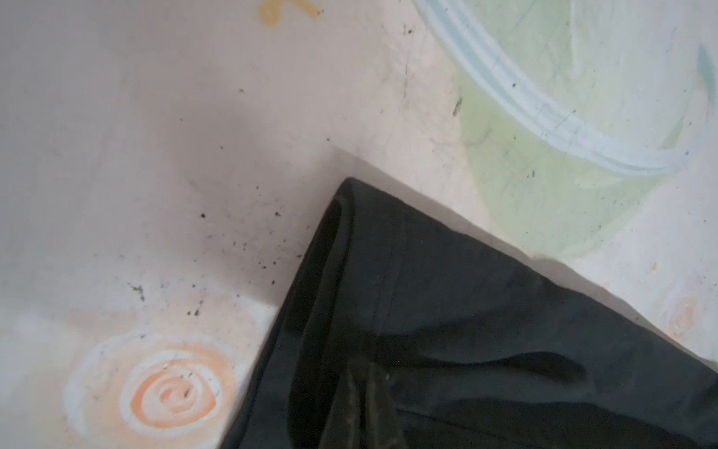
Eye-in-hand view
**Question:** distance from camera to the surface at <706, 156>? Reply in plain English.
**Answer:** That's 8.9 in.

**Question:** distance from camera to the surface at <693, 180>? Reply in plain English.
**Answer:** That's 8.9 in.

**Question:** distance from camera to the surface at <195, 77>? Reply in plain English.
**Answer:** That's 3.7 in.

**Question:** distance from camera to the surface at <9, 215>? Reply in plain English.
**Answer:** That's 3.3 in.

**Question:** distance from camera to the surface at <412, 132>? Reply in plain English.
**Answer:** That's 5.0 in.

